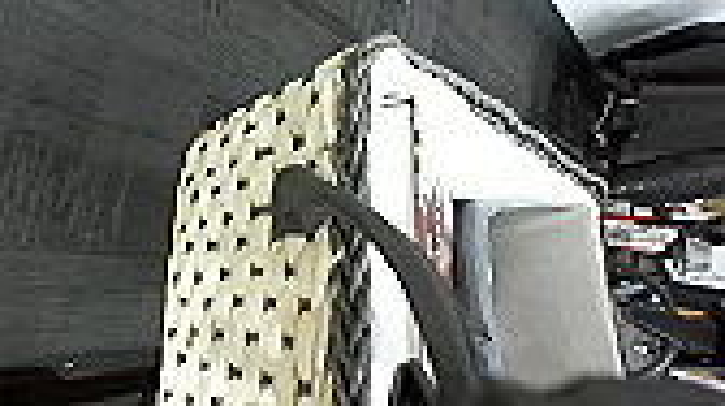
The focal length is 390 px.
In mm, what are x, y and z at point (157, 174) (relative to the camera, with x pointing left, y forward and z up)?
(160, 309, 31)

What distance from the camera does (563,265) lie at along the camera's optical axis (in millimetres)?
441

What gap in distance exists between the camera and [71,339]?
0.895 feet

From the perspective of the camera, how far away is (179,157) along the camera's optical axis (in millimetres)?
320

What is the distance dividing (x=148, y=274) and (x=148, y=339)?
0.172ft

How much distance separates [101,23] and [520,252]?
464 mm

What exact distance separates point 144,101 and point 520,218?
412 mm

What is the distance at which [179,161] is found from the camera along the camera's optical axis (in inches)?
12.62

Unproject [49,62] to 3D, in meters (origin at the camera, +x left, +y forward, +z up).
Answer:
(0.207, 0.258, 0.102)

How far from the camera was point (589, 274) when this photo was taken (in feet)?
1.391

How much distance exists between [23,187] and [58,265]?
0.056 meters

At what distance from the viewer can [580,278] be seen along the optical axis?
42.8 cm

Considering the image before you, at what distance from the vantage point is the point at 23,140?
25.1 cm

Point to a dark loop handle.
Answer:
[356, 231]

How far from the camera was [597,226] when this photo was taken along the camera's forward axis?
432 mm

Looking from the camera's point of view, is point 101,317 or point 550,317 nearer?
point 101,317

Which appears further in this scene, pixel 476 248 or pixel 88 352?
pixel 476 248

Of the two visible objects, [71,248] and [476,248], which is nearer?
[71,248]
